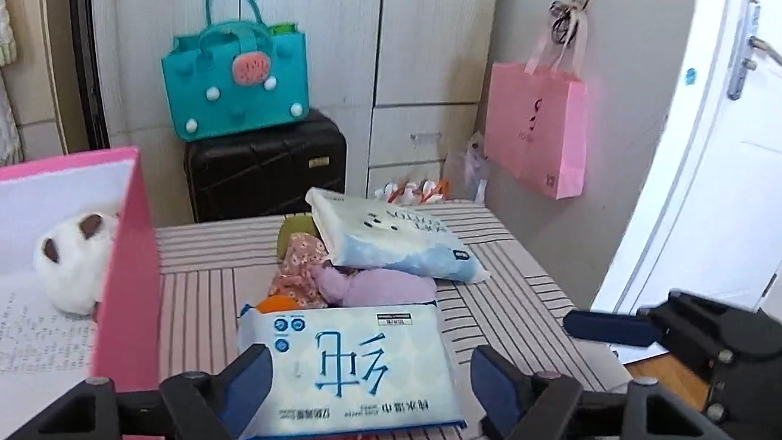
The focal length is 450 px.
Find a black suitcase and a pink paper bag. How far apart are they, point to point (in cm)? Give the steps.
Black suitcase: at (267, 174), depth ≈ 91.3 cm
Pink paper bag: at (538, 133), depth ≈ 91.6 cm
Difference across the image ≈ 59.9 cm
Depth difference = 91.6 - 91.3 = 0.3 cm
Distance = √(difference across the image² + depth difference²) = √(59.9² + 0.3²) = 59.9 cm
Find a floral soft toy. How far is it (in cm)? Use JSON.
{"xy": [299, 270], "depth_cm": 30.8}
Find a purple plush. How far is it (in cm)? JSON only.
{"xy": [383, 290], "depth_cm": 30.5}
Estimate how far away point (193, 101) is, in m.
0.810
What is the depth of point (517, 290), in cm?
37.6
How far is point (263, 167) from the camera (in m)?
0.902
